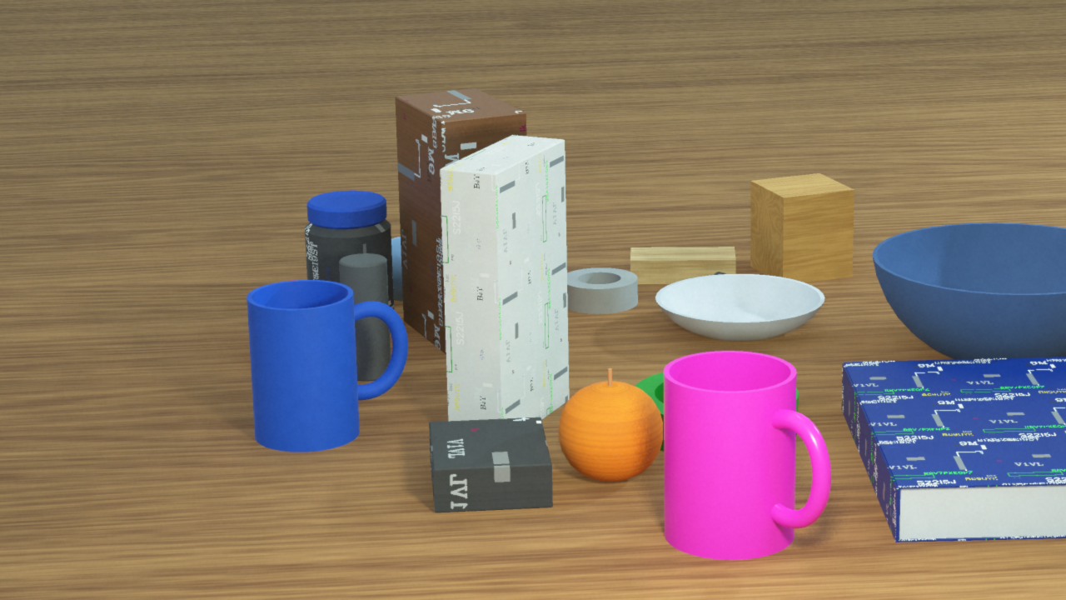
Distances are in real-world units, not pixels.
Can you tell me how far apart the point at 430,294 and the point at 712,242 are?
337 millimetres

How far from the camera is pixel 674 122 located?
7.639ft

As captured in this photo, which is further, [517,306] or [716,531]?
[517,306]

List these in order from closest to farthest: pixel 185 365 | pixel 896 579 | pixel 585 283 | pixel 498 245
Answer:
pixel 896 579 < pixel 498 245 < pixel 185 365 < pixel 585 283

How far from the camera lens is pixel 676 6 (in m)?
2.984

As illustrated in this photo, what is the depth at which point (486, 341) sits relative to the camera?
1.432 meters

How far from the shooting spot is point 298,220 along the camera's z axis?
1.993m

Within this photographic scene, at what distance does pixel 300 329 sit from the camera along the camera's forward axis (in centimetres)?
142.8

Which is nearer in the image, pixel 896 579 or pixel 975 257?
pixel 896 579

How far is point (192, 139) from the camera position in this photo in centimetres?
230.2

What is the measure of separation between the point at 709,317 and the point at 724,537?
1.417 ft

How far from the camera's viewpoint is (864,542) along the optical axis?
4.246 ft

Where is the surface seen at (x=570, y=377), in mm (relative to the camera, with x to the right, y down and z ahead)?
(25, 52, 1577)

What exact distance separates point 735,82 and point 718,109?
5.36 inches

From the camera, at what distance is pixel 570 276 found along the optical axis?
1744 mm

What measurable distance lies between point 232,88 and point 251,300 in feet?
3.694

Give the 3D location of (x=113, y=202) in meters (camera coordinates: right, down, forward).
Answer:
(-0.370, -0.086, 2.068)
